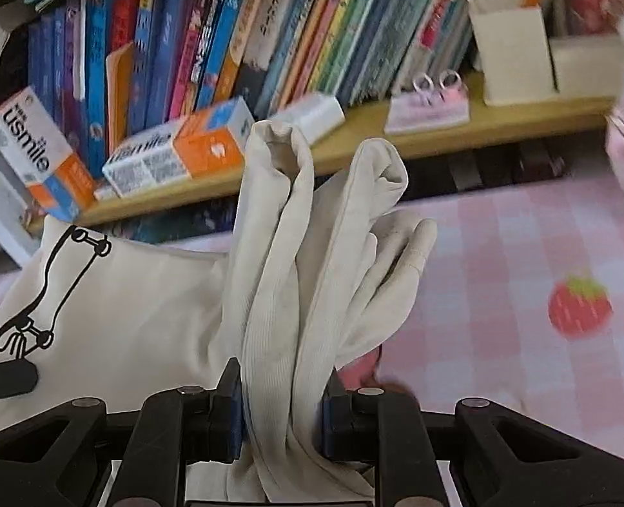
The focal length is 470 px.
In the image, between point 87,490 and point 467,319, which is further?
point 467,319

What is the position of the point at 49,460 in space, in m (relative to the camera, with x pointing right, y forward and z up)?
(-0.040, 0.062, -0.032)

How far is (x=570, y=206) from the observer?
287 mm

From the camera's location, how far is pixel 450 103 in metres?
0.349

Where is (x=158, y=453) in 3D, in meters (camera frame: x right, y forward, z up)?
(-0.024, 0.069, -0.032)

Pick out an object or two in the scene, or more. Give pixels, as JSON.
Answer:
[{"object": "wooden bookshelf", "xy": [358, 135]}]

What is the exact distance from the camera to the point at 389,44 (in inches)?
13.90

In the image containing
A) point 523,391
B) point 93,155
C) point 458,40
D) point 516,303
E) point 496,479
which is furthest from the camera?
point 93,155

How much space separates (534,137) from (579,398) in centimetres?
20.9

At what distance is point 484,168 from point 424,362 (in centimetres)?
16.9

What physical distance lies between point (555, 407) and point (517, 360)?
0.035 meters

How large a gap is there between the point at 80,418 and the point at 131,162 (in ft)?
1.241

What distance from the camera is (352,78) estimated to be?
37.9 centimetres

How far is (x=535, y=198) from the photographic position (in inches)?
11.95

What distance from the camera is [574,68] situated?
290 millimetres

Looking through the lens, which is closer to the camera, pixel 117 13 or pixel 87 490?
pixel 87 490

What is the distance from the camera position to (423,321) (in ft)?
0.891

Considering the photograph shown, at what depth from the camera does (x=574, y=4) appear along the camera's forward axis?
28.4 centimetres
